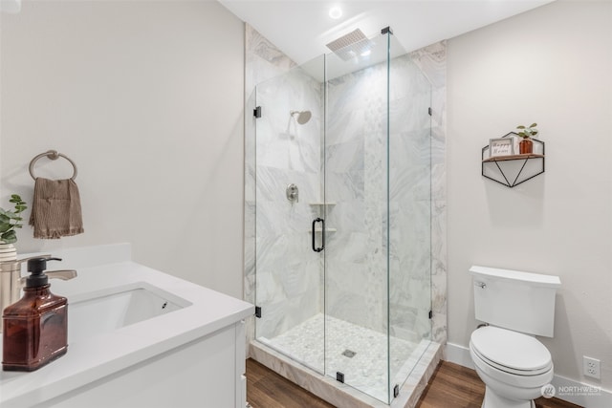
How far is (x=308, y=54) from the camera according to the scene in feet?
8.35

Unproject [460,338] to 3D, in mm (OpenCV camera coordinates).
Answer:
(1238, 1081, 2215)

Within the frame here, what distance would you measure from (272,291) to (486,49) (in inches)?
102

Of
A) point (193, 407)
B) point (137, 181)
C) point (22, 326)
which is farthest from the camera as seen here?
point (137, 181)

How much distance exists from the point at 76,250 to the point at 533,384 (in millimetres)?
2297

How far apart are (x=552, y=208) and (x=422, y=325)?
1.24 meters

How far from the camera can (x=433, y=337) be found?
91.2 inches

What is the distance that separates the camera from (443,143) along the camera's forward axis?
7.52 feet

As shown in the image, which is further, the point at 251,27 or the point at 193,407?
the point at 251,27

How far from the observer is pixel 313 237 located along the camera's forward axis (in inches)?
94.4

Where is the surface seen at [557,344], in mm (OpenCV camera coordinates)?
(1678, 939, 1846)

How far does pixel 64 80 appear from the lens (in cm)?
125

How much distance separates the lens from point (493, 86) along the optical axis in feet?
6.87

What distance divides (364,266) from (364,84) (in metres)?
1.51

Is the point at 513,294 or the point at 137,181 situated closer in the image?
the point at 137,181

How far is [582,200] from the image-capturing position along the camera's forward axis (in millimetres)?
1769

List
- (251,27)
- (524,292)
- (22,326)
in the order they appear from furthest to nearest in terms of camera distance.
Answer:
(251,27) → (524,292) → (22,326)

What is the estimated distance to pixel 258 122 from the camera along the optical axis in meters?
2.26

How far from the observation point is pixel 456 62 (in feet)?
7.38

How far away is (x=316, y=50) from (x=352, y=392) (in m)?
2.63

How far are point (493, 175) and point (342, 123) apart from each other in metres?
1.23

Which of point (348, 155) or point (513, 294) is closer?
point (513, 294)

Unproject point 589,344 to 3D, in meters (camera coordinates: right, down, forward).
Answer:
(1.79, 0.89, 1.75)
